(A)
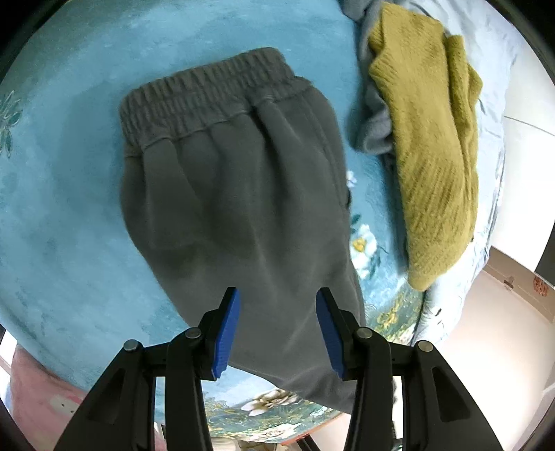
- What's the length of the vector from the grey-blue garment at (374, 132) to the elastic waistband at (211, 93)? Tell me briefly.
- My estimate is 17.2 cm.
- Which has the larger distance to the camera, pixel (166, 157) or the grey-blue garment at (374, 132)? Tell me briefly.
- Looks like the grey-blue garment at (374, 132).
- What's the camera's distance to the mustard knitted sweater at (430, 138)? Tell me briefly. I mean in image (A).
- Looks like 19.5 cm.
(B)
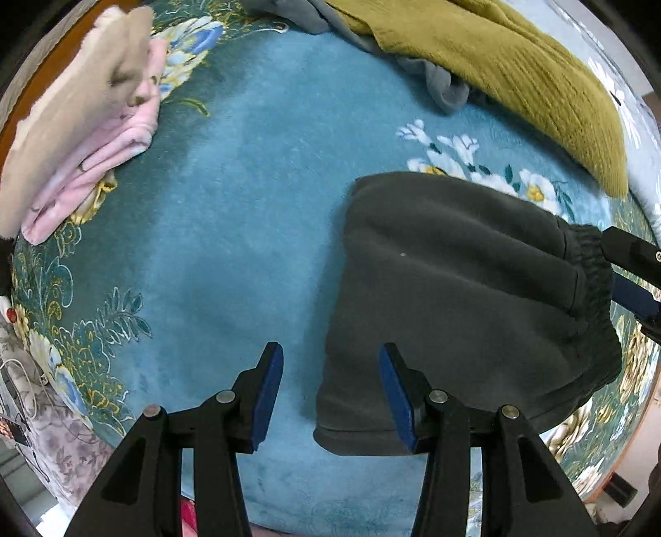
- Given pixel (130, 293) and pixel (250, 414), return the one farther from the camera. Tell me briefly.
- It would be pixel (130, 293).
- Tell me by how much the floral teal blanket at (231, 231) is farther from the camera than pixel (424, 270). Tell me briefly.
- Roughly 5.9 cm.
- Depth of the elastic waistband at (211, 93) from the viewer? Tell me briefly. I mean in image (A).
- Around 14.1 cm.
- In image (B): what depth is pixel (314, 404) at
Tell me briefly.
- 23.6 cm from the camera.
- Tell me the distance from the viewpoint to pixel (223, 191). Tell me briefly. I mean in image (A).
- Pixel (223, 191) sits about 16.8 cm away.
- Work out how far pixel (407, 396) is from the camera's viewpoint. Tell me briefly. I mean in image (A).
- It's roughly 5.0 cm from the lens.
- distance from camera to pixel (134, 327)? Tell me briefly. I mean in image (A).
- The depth is 18.7 cm.
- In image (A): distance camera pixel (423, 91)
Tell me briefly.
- About 17.7 cm from the camera.
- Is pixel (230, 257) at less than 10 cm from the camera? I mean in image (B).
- No.
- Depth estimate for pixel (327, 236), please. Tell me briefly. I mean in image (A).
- Around 21.9 cm.
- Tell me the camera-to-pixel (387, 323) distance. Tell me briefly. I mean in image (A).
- Looks like 47.4 cm.
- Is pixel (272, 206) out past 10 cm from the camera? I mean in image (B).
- Yes.
